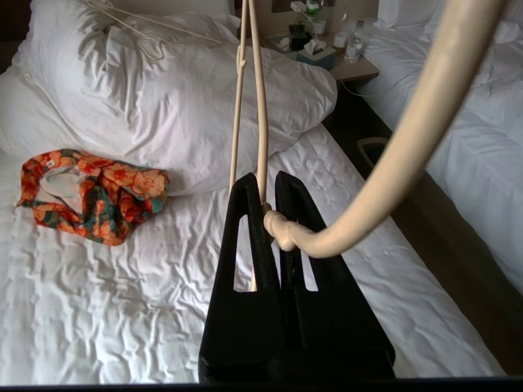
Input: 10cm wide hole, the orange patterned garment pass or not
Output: no
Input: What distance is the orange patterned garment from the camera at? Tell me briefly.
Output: 94cm.
